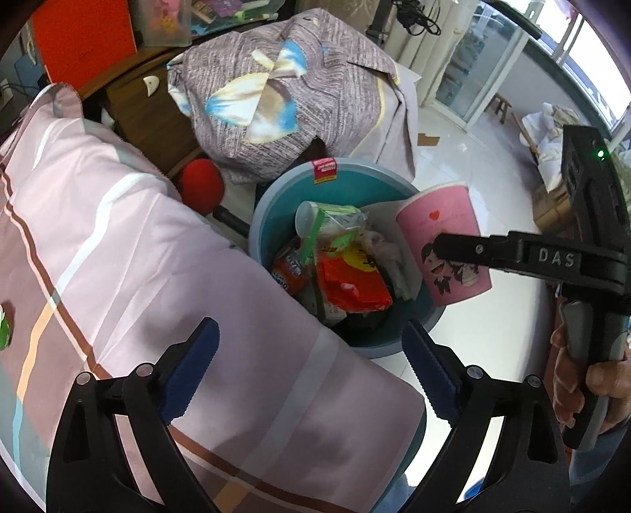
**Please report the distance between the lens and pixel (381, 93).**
Around 0.329 m

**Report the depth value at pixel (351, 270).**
Around 0.302 m

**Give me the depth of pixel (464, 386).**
Around 0.061 m

